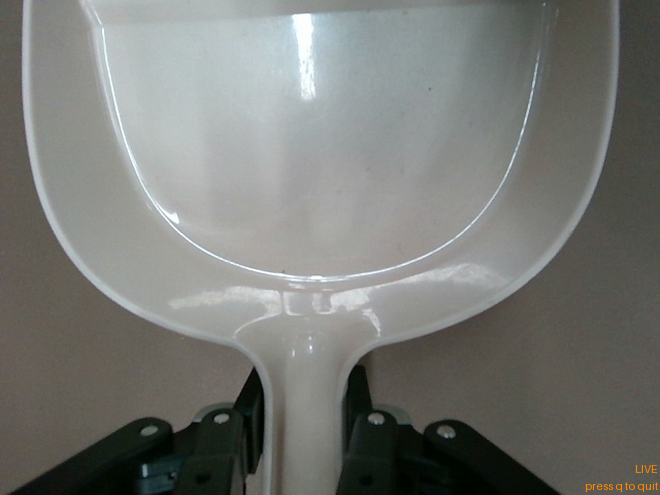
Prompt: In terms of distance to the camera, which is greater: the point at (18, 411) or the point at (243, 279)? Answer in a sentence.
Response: When the point at (18, 411) and the point at (243, 279) are compared by camera distance, the farther is the point at (18, 411).

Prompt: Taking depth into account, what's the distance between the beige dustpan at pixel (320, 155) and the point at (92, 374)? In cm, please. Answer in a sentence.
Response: The estimated distance from the point at (92, 374) to the beige dustpan at pixel (320, 155) is 16.9cm.

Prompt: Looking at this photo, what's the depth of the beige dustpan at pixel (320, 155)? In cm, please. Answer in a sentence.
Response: The beige dustpan at pixel (320, 155) appears at a camera distance of 19.4cm.

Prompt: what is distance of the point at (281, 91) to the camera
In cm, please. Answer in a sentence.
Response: From the viewpoint of this photo, the point at (281, 91) is 19.2cm away.

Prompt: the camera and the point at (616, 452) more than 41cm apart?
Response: no

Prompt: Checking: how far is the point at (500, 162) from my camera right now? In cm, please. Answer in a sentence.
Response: The point at (500, 162) has a depth from the camera of 18.8cm.

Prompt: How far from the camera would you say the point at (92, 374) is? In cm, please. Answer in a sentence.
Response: The point at (92, 374) appears at a camera distance of 21.4cm.

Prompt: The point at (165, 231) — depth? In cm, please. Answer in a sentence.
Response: The point at (165, 231) is at a depth of 19.5cm.

